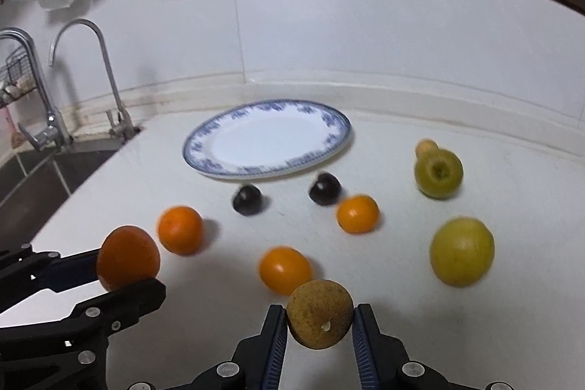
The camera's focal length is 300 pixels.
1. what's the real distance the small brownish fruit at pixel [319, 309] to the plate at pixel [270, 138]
about 12.0 in
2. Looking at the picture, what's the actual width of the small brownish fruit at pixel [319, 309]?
about 1.0 in
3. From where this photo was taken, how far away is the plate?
about 14.5 in
